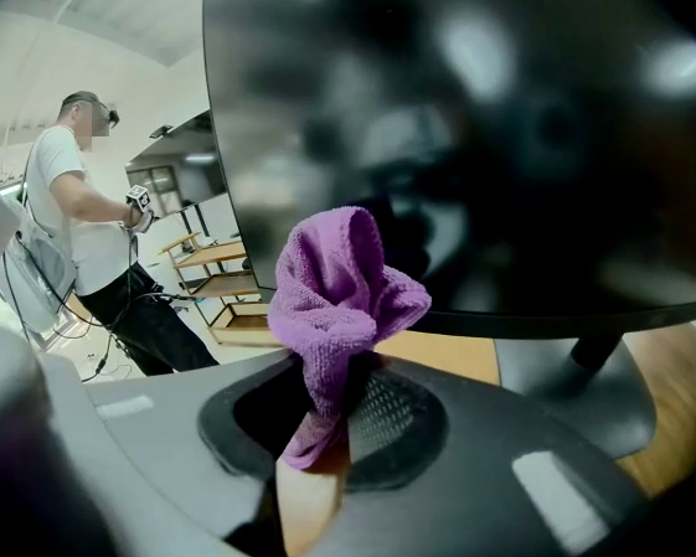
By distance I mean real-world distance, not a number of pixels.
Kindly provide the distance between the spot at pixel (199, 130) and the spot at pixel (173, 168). Around 0.42 m, point to point.
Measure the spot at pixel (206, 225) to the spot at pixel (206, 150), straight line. Close to 0.82 m.
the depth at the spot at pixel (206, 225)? Looks like 1.57 m.
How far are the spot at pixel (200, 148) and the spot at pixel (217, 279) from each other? 1.04 m
